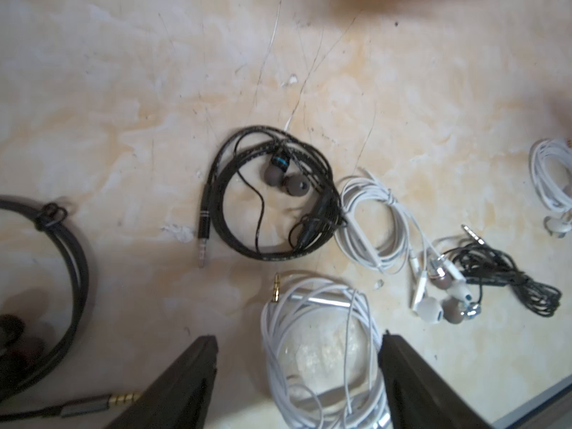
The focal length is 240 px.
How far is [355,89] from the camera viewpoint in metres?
0.179

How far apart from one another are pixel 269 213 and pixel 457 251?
14.9 centimetres

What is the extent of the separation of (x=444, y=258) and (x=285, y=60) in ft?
0.561

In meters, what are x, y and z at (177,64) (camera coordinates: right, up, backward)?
(-0.064, 0.084, -0.146)

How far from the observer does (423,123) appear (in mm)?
193

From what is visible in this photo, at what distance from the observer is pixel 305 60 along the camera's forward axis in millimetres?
171

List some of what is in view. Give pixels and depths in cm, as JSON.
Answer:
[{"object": "white coil", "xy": [323, 357], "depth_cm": 14.2}]

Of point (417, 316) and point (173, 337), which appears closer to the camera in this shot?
point (173, 337)

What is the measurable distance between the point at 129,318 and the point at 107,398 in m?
0.031

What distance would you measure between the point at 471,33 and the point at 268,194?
0.263 m

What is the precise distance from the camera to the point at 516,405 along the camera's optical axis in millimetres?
175

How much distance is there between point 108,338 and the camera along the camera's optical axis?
0.118 meters

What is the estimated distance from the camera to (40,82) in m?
0.127

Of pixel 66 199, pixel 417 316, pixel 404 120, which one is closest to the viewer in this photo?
pixel 66 199

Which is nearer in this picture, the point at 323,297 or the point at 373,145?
the point at 323,297

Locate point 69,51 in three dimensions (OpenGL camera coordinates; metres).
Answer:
(-0.114, 0.081, -0.132)

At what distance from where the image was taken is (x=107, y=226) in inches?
4.92

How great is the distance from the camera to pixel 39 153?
122 millimetres
